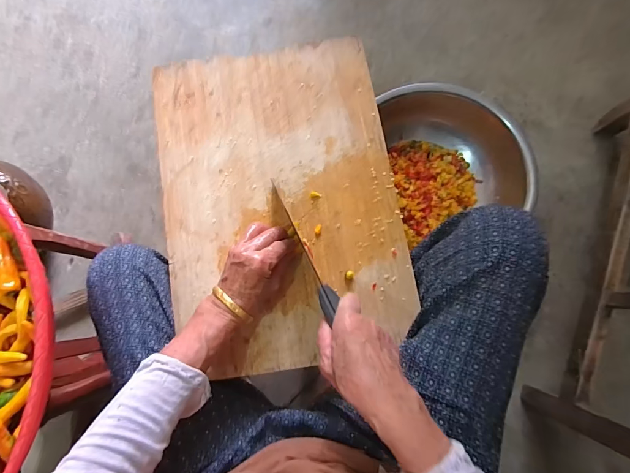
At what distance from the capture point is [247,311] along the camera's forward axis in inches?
15.39

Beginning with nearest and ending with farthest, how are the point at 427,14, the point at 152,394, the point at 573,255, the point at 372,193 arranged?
the point at 152,394
the point at 372,193
the point at 573,255
the point at 427,14

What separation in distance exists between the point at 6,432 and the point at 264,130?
44.5 cm

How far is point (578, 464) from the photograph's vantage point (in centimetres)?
72.7

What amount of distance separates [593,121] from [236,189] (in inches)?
32.66

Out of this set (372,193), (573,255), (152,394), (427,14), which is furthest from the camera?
(427,14)

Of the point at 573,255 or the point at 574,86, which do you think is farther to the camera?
the point at 574,86

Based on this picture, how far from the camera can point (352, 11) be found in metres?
0.891

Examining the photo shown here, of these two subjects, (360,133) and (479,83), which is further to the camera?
(479,83)

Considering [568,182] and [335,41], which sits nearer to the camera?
[335,41]

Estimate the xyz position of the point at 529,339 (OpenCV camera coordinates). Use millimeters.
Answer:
(425, 207, 755)

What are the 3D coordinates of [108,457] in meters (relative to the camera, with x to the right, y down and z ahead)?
(-0.177, 0.189, 0.286)

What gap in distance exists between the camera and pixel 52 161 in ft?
2.608

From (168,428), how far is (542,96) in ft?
3.240

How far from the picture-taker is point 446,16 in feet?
2.851

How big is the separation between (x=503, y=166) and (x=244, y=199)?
54.0 centimetres

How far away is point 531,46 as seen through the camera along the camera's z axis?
2.917 ft

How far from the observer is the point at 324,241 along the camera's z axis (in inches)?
18.47

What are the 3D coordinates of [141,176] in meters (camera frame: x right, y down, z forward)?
(-0.415, -0.142, 0.801)

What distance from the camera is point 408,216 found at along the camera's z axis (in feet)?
2.375

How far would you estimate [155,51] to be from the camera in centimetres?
85.3

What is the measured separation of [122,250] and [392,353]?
33.4 cm

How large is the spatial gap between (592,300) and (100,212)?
99.2cm
